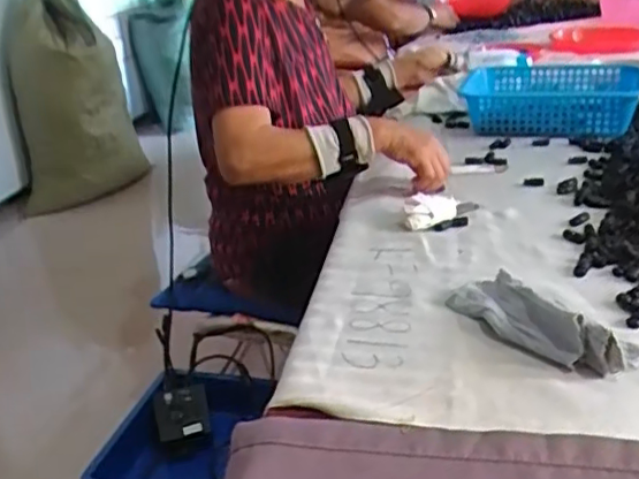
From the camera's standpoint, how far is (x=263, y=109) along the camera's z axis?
965 millimetres

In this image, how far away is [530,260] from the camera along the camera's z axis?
78.8 centimetres

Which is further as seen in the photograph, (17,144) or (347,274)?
(17,144)

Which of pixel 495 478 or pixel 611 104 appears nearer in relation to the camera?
pixel 495 478

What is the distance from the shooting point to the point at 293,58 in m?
1.068

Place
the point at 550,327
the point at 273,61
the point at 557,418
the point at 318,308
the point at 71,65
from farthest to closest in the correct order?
the point at 71,65
the point at 273,61
the point at 318,308
the point at 550,327
the point at 557,418

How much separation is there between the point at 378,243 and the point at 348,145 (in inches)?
6.81

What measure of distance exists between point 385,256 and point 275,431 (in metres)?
0.323

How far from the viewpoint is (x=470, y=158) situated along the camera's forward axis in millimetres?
1096

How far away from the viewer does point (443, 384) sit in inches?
23.01

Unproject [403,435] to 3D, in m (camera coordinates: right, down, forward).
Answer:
(0.064, 0.150, 0.526)

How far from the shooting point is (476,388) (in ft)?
1.915

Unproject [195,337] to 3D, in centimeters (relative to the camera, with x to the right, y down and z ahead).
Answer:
(-21.0, 16.6, 116.3)

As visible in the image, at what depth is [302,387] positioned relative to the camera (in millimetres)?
585

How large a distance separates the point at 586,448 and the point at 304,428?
20.9cm

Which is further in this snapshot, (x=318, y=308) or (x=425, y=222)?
(x=425, y=222)

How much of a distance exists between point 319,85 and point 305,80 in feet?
0.082

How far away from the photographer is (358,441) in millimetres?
525

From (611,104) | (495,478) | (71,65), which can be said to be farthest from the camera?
(71,65)

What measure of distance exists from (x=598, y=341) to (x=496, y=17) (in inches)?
67.55

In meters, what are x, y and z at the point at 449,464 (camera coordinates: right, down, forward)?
(0.093, 0.161, 0.495)

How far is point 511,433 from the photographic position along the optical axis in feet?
1.694

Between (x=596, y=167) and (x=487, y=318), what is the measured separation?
1.536ft
